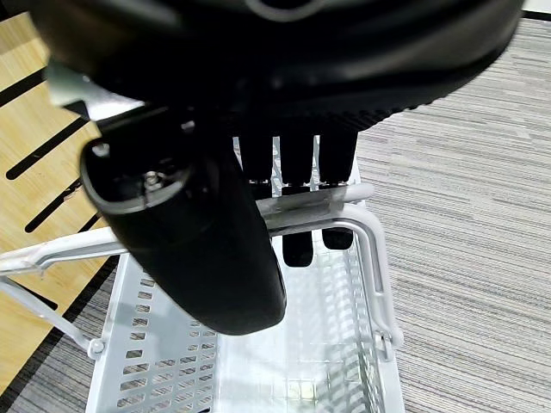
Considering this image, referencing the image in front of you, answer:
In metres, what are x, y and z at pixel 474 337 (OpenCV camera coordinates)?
(0.429, 0.263, 0.554)

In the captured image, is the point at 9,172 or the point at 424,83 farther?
the point at 9,172

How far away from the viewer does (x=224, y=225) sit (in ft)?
0.206

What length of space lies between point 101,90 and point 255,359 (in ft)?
1.350

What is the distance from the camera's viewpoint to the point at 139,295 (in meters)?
0.270

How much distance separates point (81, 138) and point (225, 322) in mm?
562

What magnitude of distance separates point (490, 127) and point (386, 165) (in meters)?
0.489

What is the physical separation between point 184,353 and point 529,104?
1.581 m

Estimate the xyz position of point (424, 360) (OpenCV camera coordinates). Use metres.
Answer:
(0.309, 0.301, 0.535)

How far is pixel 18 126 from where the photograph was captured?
0.387 m

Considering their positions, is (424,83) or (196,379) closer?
(424,83)

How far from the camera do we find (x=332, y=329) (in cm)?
40.7

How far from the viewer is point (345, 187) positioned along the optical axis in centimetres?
10.5

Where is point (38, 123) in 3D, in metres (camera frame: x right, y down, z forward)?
(-0.381, -0.148, 0.412)

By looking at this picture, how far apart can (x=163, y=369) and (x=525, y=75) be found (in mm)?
1900

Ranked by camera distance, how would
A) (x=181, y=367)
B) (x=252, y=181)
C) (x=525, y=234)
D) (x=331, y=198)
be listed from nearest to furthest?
1. (x=331, y=198)
2. (x=252, y=181)
3. (x=181, y=367)
4. (x=525, y=234)

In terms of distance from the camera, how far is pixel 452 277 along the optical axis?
0.643 meters

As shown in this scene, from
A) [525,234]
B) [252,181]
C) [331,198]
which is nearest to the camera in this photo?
[331,198]

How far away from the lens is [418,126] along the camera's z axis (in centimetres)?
105.9

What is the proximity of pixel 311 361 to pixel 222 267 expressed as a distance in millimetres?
381

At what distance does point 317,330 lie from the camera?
408 millimetres

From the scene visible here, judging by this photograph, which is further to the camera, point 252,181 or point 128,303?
point 128,303

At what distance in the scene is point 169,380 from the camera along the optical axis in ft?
0.971
